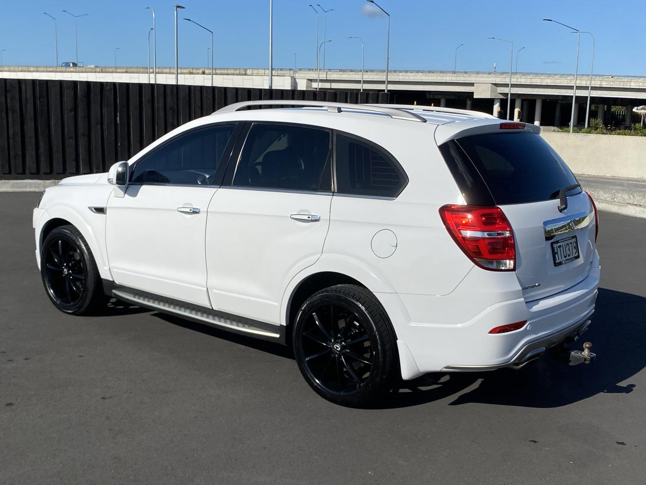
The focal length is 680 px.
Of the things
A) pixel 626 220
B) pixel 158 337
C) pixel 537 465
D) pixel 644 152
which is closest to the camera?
pixel 537 465

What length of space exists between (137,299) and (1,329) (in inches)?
47.5

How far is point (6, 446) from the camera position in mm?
3562

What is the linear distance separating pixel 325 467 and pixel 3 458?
1.63m

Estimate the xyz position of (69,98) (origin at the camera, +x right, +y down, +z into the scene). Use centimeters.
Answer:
(-551, -313, 1470)

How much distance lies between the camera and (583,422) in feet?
13.3

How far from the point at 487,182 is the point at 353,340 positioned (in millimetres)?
1216

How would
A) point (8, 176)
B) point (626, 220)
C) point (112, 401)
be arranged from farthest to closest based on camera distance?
point (8, 176)
point (626, 220)
point (112, 401)

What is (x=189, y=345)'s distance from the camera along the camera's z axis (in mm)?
5242

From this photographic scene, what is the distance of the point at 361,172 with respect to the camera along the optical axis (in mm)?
4070

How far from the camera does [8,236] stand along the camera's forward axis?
9.34 meters

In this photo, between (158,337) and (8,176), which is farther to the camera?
(8,176)

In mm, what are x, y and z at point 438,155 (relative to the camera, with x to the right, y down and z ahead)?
(650, -489, 3799)

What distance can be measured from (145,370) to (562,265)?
2.84 meters

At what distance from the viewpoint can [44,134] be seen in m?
14.6

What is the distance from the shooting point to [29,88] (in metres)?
14.3

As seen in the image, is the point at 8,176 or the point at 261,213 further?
the point at 8,176

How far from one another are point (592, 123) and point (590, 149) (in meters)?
16.6

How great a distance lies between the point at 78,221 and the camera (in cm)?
560

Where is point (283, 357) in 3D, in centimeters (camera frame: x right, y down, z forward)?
(-29, 86, 505)

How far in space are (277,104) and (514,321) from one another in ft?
7.69

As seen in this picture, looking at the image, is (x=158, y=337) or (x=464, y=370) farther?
(x=158, y=337)

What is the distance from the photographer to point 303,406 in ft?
13.7
